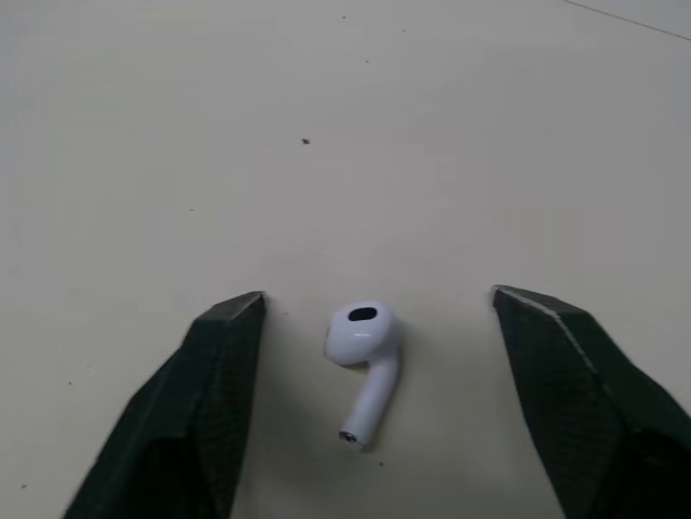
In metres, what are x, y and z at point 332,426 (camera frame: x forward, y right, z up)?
(0.089, -0.003, -0.035)

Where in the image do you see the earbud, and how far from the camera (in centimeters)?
(363, 334), 9.1 centimeters

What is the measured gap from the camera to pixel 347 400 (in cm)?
9.1

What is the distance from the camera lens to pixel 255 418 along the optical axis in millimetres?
89

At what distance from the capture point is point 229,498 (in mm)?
70

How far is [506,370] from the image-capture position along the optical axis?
96 mm

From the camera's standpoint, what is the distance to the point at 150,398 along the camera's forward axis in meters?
0.063

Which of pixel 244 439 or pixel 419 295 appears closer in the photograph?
pixel 244 439

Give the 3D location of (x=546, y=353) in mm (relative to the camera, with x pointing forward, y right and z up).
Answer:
(74, 35, -16)

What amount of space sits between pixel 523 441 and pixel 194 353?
2.72 inches

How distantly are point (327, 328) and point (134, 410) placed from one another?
45 millimetres

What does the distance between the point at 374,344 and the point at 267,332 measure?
0.083 feet

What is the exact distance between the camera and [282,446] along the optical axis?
8.7 centimetres

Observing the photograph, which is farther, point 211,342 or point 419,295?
point 419,295

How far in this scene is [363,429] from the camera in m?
0.085

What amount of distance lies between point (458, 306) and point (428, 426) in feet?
0.095

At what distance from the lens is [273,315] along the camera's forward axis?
0.100 metres
